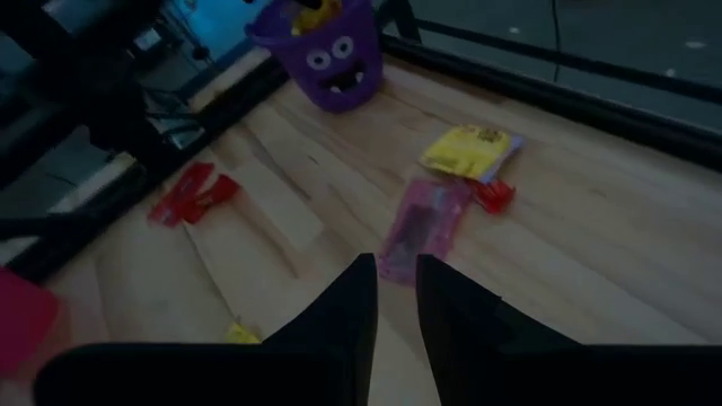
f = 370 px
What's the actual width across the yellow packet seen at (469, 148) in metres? Roughly 0.075 metres
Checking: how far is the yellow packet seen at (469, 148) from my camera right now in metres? Roughly 0.373 metres
